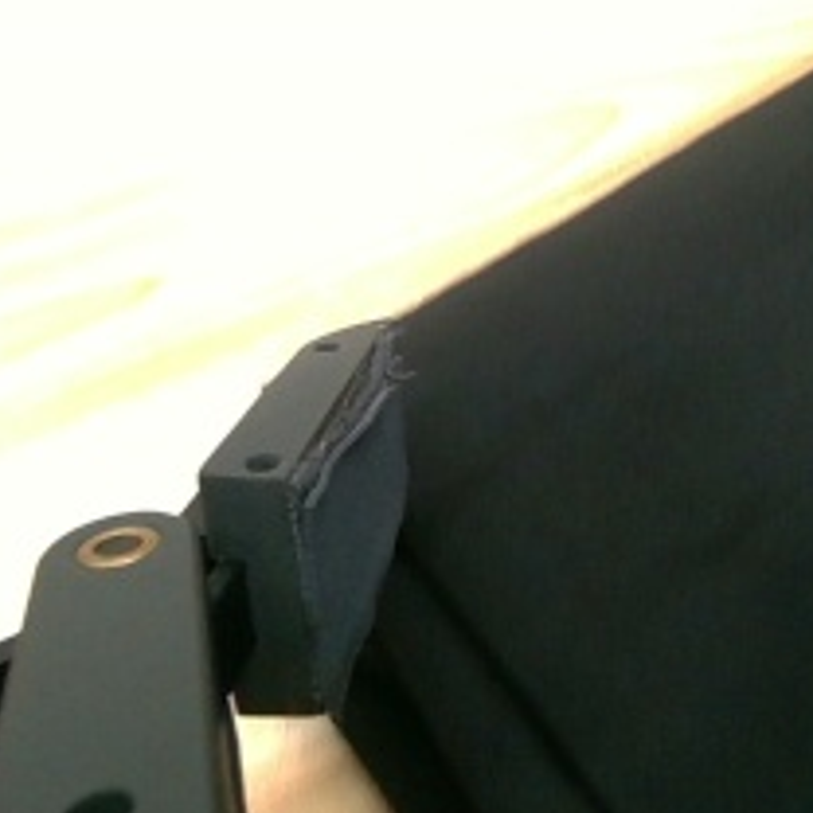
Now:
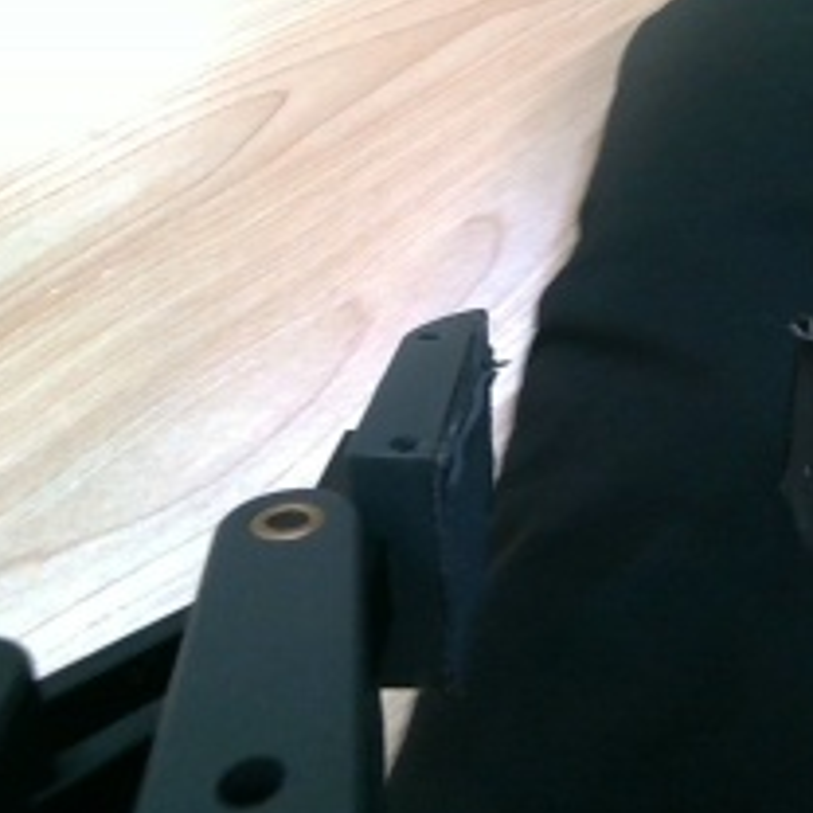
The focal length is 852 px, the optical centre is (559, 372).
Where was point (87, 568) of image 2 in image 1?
hidden
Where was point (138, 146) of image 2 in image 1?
[438, 142]
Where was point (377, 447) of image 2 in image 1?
on the gripper
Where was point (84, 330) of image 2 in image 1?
hidden
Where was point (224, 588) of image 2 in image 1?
on the gripper
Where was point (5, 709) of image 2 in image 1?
on the gripper
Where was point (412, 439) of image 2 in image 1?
on the gripper
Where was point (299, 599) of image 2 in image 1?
on the gripper
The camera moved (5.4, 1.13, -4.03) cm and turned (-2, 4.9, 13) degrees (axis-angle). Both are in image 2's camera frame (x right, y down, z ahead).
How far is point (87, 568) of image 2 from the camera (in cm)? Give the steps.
Same point in image 1: hidden, so can't triangulate
Depth ~ 16.7 cm
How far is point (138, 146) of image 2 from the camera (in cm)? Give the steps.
Same point in image 1: (438, 142)
Lens distortion: small
Corrected for the turn = (438, 142) rotated by (2, -4.9, -13) degrees = (308, 148)
Shift in x = 308 - 138 = 170 px
Pixels from centre = 308 - 559 = -251 px
Depth = (focal length * move right - pixels from centre * move ahead) / shift = (852 * 5.4 - (-251) * (-4.03)) / 170 = (4600.8 - 1011.53) / 170 = 3589.27 / 170 = 21.1 cm
